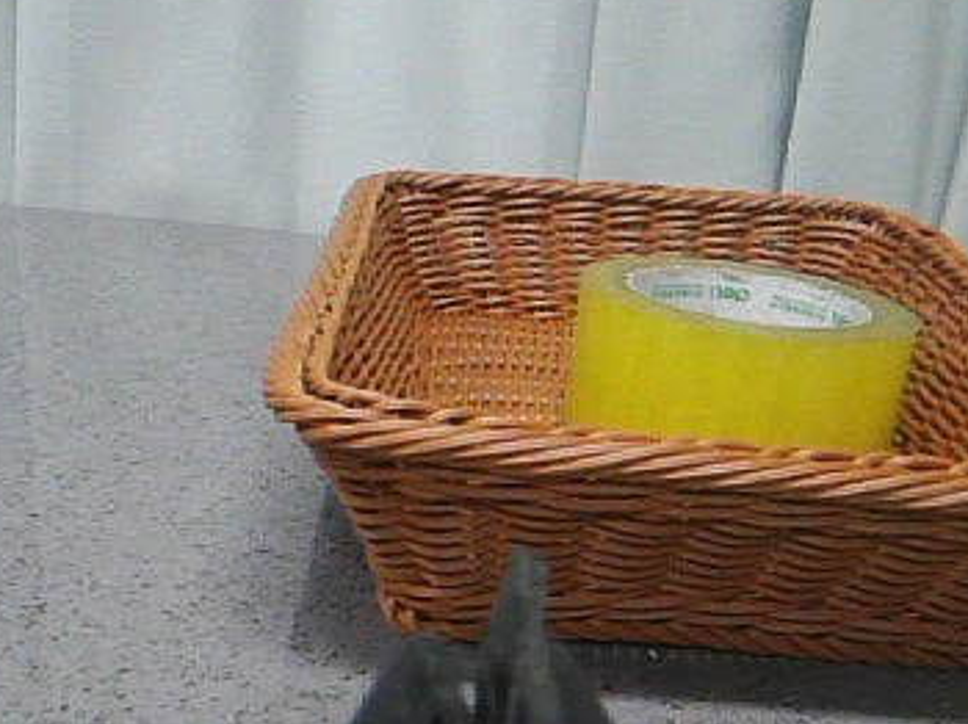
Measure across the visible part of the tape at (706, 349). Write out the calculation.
True size ≈ 10.3 cm
Edge pixels: (576, 335), (906, 372)
Size in pixels = √((906 - 576)² + (372 - 335)²) = 332 px
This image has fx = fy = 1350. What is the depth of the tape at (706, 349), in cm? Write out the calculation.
Distance from the camera = focal length × true size / size in pixels = 1350 × 10.3 / 332 = 41.9 cm
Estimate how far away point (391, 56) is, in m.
0.746
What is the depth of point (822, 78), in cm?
74.4
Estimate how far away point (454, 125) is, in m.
0.759
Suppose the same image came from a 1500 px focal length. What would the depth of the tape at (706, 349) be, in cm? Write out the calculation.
Distance from the camera = focal length × true size / size in pixels = 1500 × 10.3 / 332 = 46.5 cm
